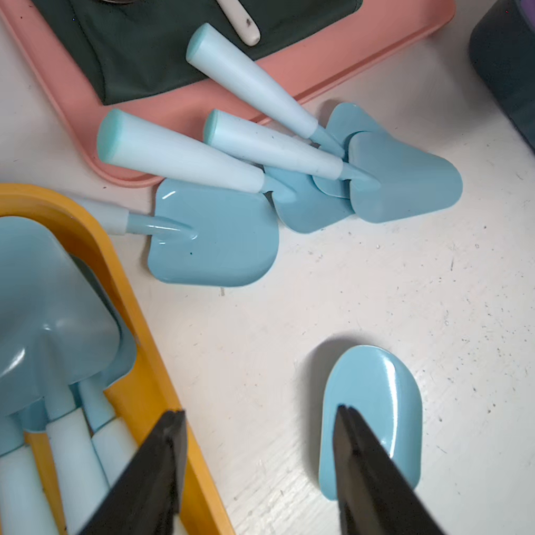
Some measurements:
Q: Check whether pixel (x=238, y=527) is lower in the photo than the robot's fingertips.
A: yes
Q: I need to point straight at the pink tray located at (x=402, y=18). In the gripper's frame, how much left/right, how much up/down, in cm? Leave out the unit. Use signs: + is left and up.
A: (-13.9, 9.8)
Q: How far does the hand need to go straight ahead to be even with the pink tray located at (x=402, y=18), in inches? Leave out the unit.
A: 13.1
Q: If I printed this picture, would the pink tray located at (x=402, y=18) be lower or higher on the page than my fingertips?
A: higher
